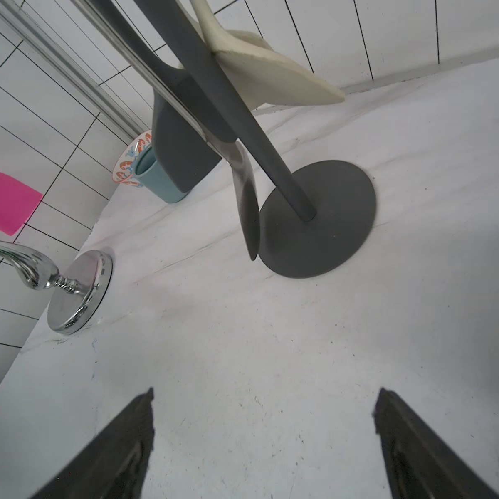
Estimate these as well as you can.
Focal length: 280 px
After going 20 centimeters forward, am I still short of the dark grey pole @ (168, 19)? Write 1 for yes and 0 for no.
0
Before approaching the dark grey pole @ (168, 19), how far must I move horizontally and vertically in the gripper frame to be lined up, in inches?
Left: 2.3 inches, up: 5.0 inches.
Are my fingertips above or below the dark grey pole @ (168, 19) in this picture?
Below.
